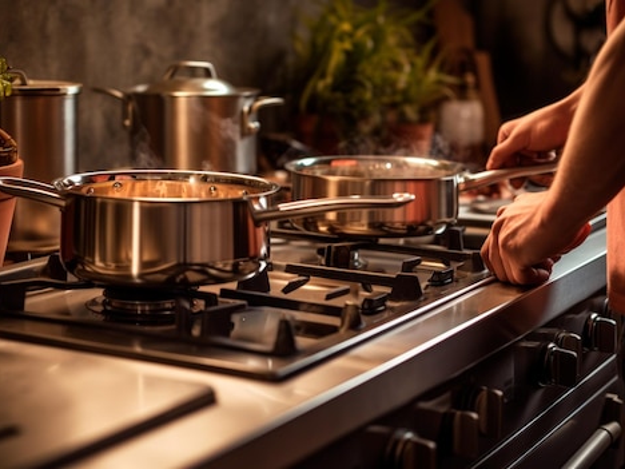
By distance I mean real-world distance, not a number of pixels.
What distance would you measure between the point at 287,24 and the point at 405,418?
149cm

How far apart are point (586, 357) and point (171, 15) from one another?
0.96 metres

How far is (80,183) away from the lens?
53.0 inches

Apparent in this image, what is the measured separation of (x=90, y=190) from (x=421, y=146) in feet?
3.81

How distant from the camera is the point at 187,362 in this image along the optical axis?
106 cm

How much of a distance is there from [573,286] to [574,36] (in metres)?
1.57

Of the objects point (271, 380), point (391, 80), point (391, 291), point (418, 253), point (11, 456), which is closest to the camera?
point (11, 456)

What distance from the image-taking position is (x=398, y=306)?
1.32m

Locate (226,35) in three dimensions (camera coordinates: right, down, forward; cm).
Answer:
(-16, -38, 230)

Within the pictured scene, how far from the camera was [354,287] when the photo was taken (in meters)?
1.46

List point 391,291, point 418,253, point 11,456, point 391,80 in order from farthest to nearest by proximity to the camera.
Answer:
point 391,80 → point 418,253 → point 391,291 → point 11,456

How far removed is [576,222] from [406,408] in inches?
11.5

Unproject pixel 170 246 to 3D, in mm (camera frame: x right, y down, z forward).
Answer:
(-138, 12, 1171)

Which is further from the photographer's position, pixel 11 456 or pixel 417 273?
pixel 417 273

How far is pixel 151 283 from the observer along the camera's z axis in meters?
1.19

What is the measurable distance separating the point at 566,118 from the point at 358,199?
47 centimetres

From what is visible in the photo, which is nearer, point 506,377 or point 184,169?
point 506,377

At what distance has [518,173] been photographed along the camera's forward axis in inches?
63.4

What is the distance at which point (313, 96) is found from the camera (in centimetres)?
242

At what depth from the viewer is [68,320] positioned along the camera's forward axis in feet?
3.91

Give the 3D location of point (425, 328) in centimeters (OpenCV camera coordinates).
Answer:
(11, 9, 123)

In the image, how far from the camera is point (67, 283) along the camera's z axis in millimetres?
1322
